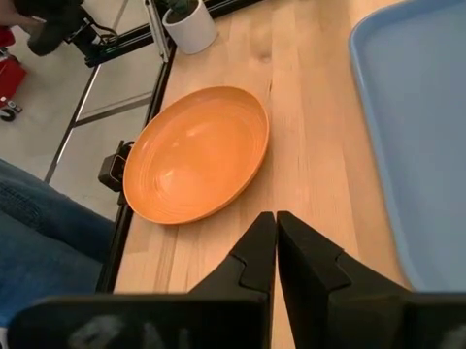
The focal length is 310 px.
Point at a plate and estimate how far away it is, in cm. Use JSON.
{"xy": [197, 153], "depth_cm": 50.8}
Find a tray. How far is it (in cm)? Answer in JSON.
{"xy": [456, 57], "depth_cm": 40.7}
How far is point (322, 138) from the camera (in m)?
0.43
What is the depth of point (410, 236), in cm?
31.7
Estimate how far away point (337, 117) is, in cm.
43.7
